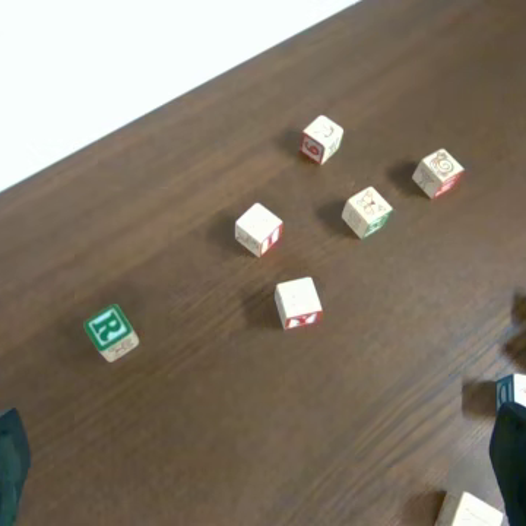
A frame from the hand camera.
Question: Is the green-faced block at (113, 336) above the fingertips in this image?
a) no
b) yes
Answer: b)

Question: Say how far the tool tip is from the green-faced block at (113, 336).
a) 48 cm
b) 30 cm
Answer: b)

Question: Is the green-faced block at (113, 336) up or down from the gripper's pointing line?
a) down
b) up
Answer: a)

